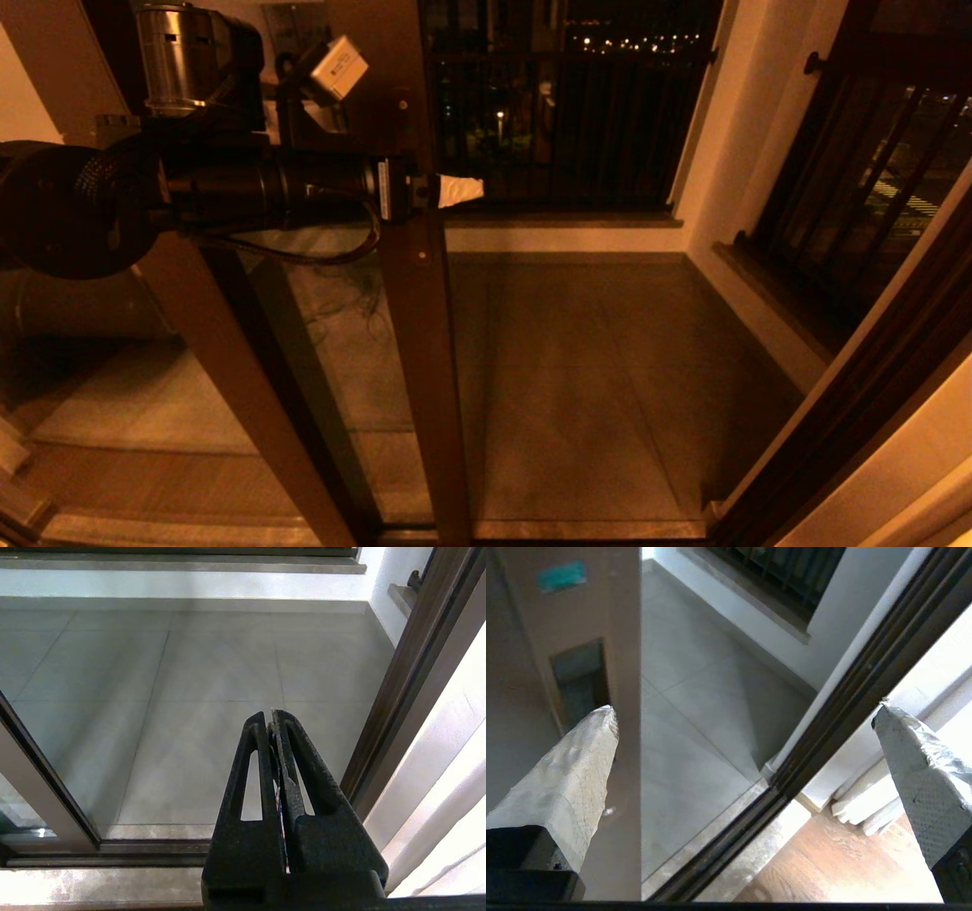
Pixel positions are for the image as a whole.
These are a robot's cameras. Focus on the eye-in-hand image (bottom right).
A string stretched from the point at column 922, row 885 to the point at column 714, row 656 would measure 134 centimetres.
Between the point at column 714, row 656 and the point at column 753, row 879, the greater distance from the camera belongs to the point at column 714, row 656.
From the point at column 706, row 691 to the point at column 886, row 858 it is 102 centimetres.
Looking through the camera, the point at column 922, row 885 is about 123 centimetres away.
